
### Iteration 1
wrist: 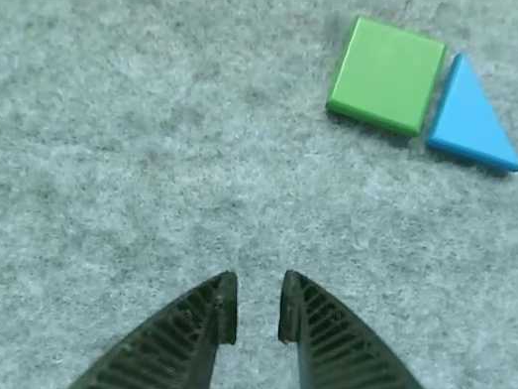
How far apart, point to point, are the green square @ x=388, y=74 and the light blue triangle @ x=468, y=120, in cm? 3.4cm
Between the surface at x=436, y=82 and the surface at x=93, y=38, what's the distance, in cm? 13.4cm
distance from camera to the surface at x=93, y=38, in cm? 17.7cm
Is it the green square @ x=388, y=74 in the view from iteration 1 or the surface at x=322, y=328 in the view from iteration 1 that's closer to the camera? the surface at x=322, y=328 in the view from iteration 1
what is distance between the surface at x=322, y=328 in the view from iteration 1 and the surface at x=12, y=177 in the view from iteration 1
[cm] 13.4cm

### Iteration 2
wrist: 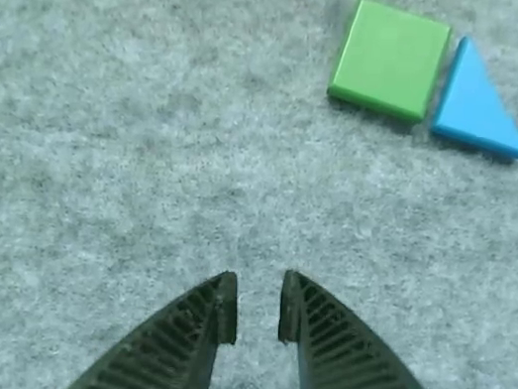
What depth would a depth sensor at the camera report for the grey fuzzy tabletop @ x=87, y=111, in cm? 16.9cm
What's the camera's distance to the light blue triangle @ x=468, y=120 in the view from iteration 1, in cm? 16.5cm
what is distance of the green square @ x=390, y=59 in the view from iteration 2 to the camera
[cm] 16.0cm
